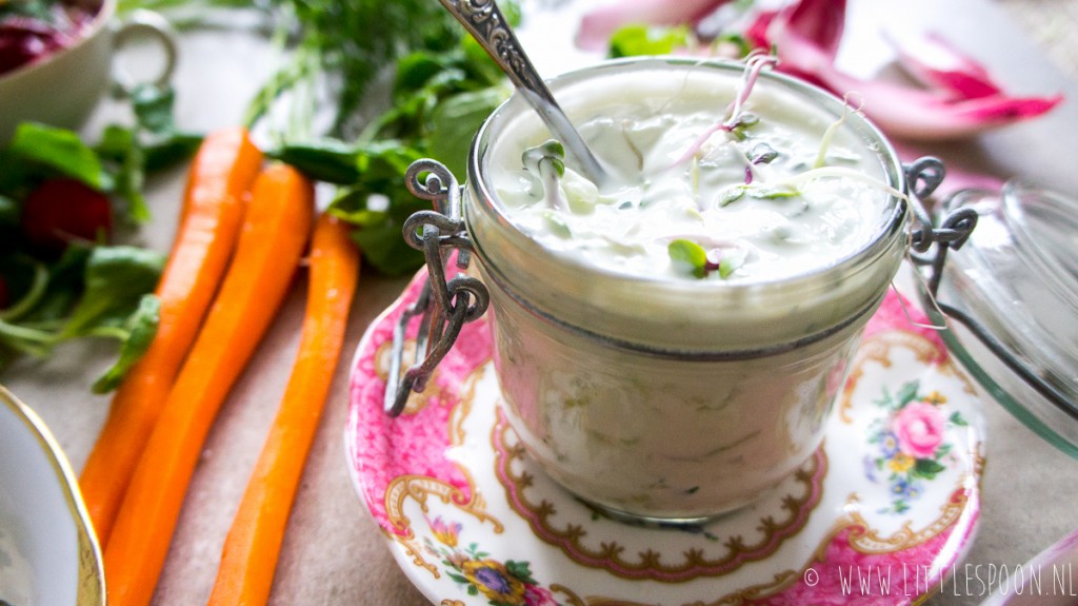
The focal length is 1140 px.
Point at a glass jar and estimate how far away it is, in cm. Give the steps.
Location: (672, 338)
Endpoints: (387, 399), (865, 321)
Size in pixels = √((865 − 387)² + (399 − 321)²) = 484 px
Actual size ≈ 10.0 cm
Depth = focal length × actual size / size in pixels = 1140 × 10.0 / 484 = 23.6 cm
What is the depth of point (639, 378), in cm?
22.8
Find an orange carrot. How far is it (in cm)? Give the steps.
Location: (176, 319)
Endpoints: (98, 540), (243, 132)
Size in pixels = √((243 − 98)² + (540 − 132)²) = 433 px
Actual size ≈ 12.8 cm
Depth = focal length × actual size / size in pixels = 1140 × 12.8 / 433 = 33.7 cm
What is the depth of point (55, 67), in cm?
37.7
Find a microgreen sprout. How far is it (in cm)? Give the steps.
Location: (736, 105)
Endpoints: (676, 165), (772, 54)
Size in pixels = √((772 − 676)² + (165 − 54)²) = 147 px
Actual size ≈ 3.3 cm
Depth = focal length × actual size / size in pixels = 1140 × 3.3 / 147 = 25.6 cm
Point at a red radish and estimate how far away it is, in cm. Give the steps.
Location: (64, 215)
Endpoints: (20, 222), (111, 207)
Size in pixels = √((111 − 20)² + (222 − 207)²) = 92 px
Actual size ≈ 2.9 cm
Depth = focal length × actual size / size in pixels = 1140 × 2.9 / 92 = 35.9 cm
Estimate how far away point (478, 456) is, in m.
0.283
